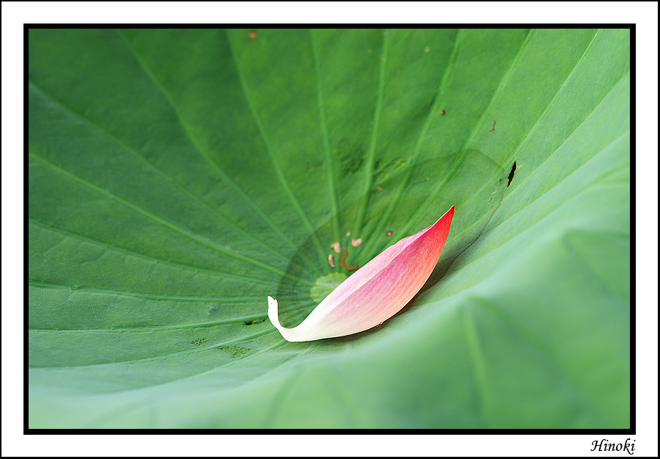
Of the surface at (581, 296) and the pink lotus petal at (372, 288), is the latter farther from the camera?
Yes.
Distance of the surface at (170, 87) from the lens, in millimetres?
356
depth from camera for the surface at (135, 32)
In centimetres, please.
34.3
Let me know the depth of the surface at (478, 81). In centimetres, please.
34.9
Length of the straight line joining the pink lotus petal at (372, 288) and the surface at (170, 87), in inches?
7.1
